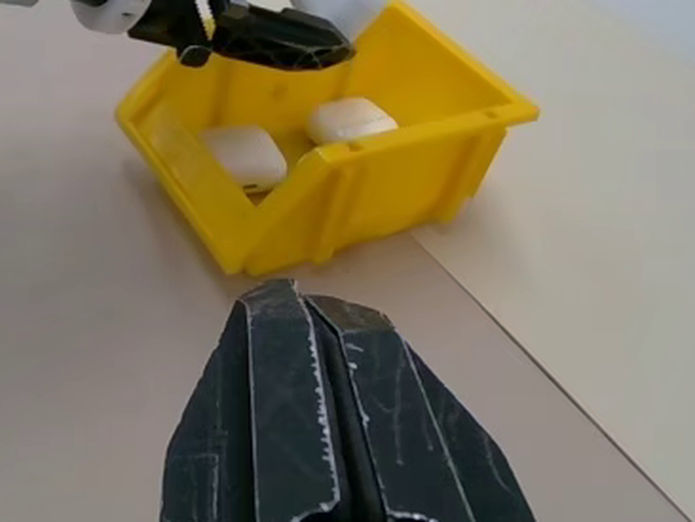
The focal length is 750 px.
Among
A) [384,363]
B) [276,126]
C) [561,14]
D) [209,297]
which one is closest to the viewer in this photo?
[384,363]

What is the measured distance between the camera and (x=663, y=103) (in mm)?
645

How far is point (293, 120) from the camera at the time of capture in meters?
0.444

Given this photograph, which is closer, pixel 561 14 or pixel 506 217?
pixel 506 217

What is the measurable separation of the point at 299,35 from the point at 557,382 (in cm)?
20.1

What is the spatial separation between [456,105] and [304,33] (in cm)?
12.3

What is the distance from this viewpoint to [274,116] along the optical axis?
0.432 metres

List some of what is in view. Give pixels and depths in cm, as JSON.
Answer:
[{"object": "bin", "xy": [411, 103], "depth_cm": 44.6}]

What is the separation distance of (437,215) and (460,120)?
0.226 feet

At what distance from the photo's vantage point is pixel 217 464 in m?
0.062

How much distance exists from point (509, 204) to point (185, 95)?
207 millimetres

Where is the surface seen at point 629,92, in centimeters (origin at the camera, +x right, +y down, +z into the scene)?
(22.7, -13.8, 64.5)

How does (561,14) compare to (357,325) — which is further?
(561,14)

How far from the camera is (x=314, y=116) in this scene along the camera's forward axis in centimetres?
44.2

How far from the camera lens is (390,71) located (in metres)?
0.448

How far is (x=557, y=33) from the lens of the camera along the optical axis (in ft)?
2.318

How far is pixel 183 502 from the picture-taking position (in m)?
0.060

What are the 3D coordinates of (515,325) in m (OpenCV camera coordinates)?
(0.083, 0.032, 0.389)
